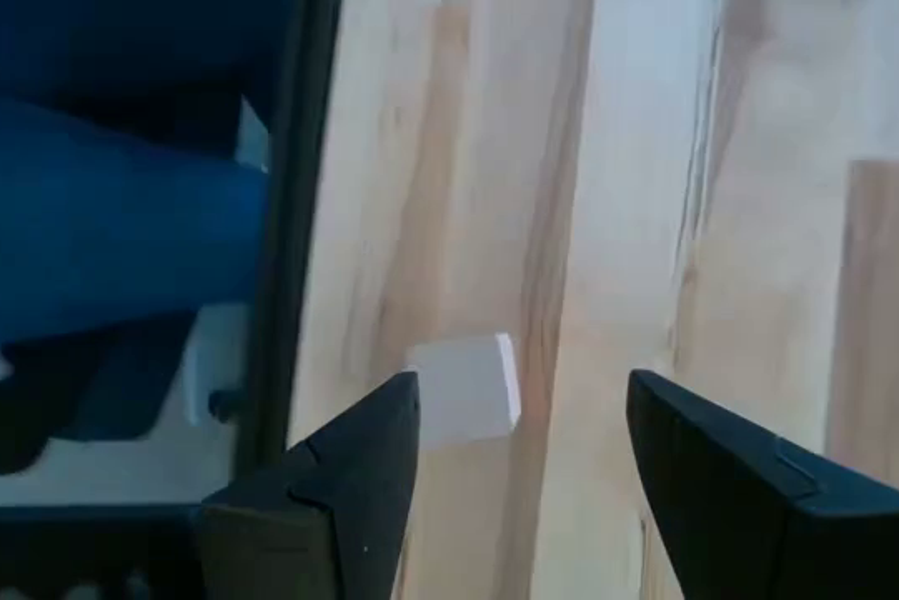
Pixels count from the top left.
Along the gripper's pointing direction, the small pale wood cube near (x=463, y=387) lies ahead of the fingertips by two inches.
